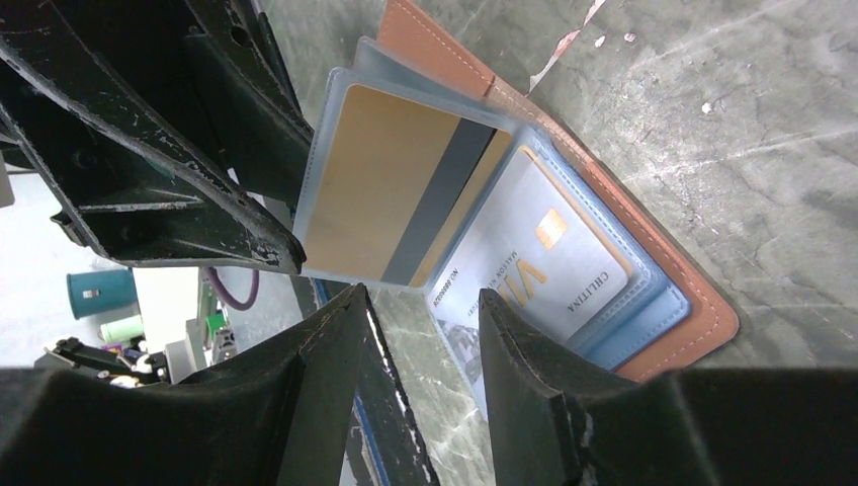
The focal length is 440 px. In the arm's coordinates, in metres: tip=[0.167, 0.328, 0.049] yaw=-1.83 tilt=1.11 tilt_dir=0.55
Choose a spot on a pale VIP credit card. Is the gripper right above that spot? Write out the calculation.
Pale VIP credit card: pixel (531, 253)
Where the gripper would land: (480, 282)
Offset right in the picture ≈ 0.025 m
Offset up in the picture ≈ 0.017 m
Picture right, in the arm's axes = (cos(yaw), sin(yaw)) = (cos(-1.83), sin(-1.83)) = (-0.256, -0.967)
Picture up, in the arm's axes = (-sin(yaw), cos(yaw)) = (0.967, -0.256)
Move = offset right * picture right + offset up * picture up = 0.025 * (-0.256, -0.967) + 0.017 * (0.967, -0.256) = (0.010, -0.029) m
Goal = tip + move = (0.167, 0.328) + (0.010, -0.029) = (0.177, 0.299) m
Distance to move = sqrt(0.010^2 + (-0.029)^2) = 0.031 m
Lined up (within 0.02 m)? 0.031 >= 0.02, so no
